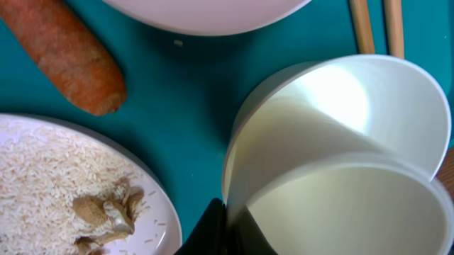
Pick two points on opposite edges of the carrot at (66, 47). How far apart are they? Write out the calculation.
Physical size ≈ 2.8 cm
Endpoints: (41, 70), (87, 29)
Size in pixels = √((87 − 41)² + (70 − 29)²) = 62 px
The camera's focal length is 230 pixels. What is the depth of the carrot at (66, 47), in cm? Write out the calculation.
Distance from the camera = focal length × physical size / size in pixels = 230 × 2.8 / 62 = 10.4 cm
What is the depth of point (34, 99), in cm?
12.9
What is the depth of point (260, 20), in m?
0.081
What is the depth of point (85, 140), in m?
0.132
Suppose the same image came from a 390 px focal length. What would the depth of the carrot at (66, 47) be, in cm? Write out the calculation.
Distance from the camera = focal length × physical size / size in pixels = 390 × 2.8 / 62 = 17.6 cm
